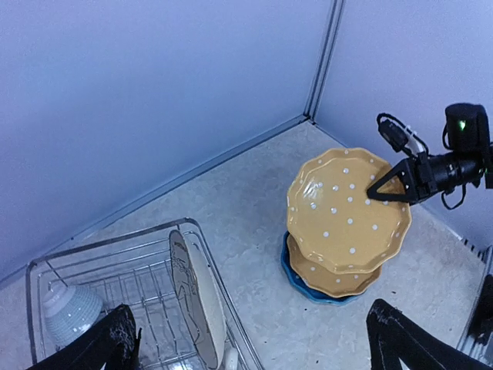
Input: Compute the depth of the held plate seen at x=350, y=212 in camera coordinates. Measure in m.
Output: 0.392 meters.
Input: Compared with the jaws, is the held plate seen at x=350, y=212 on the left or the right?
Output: Right.
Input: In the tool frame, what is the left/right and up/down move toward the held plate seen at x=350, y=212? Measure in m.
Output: 0.157 meters to the right and 0.122 meters down.
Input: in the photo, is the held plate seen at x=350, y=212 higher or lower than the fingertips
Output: Higher.
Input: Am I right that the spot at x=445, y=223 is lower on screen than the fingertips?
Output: No.
